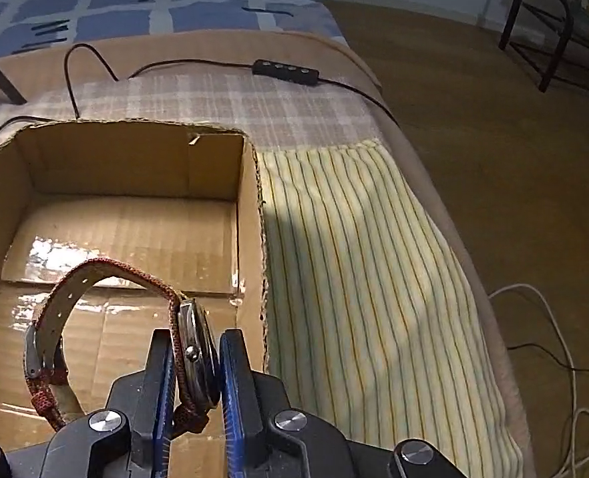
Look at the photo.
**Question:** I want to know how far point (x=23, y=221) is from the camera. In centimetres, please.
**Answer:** 24.1 centimetres

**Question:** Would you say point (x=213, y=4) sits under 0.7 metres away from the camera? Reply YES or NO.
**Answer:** YES

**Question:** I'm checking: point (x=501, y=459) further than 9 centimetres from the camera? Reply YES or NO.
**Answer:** YES

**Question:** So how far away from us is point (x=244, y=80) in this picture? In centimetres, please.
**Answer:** 39.4 centimetres

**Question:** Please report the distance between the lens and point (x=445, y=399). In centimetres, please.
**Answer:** 22.5 centimetres

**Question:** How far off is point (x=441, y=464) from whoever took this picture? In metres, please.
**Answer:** 0.070 metres

